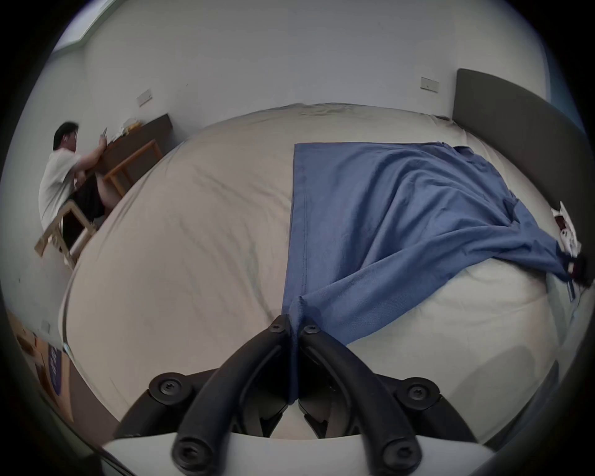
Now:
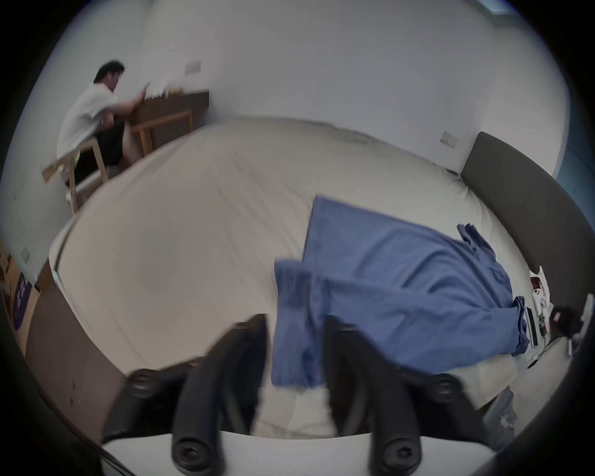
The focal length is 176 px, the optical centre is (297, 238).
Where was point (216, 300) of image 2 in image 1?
[187, 362]
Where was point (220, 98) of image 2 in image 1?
[181, 115]
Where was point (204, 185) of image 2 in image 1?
[164, 217]
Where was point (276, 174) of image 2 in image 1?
[240, 177]
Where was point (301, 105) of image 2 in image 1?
[263, 94]
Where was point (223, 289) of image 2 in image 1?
[192, 348]
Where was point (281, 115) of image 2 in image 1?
[247, 111]
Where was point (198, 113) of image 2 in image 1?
[164, 138]
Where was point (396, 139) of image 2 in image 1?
[375, 99]
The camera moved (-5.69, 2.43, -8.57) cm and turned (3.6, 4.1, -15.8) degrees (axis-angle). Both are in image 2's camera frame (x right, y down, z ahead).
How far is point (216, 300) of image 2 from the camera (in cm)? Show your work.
In image 1: (187, 362)
Lens distortion: too large to triangulate
Depth ~ 20.4 cm
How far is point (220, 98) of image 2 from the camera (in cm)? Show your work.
In image 1: (181, 115)
Lens distortion: too large to triangulate
Depth ~ 103.9 cm
